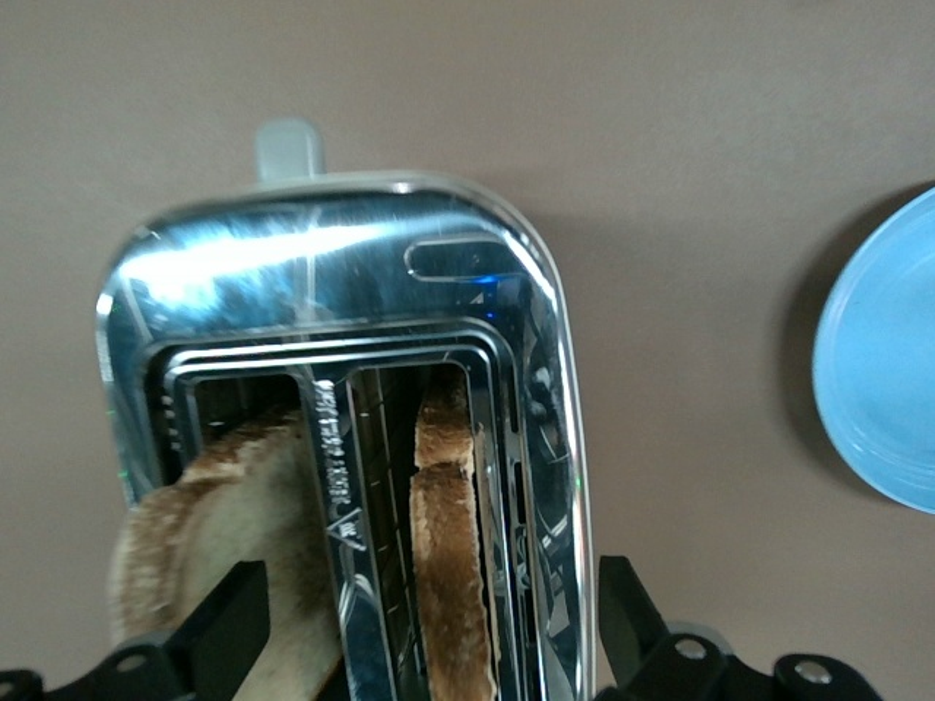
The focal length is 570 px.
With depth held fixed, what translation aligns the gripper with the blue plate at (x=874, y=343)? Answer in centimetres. 24.0 cm right and 5.5 cm up
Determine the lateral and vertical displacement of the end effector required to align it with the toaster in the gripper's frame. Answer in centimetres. 3.5 cm left and 8.1 cm up
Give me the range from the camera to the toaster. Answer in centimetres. around 16.5 cm
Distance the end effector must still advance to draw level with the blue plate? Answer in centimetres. around 16.3 cm
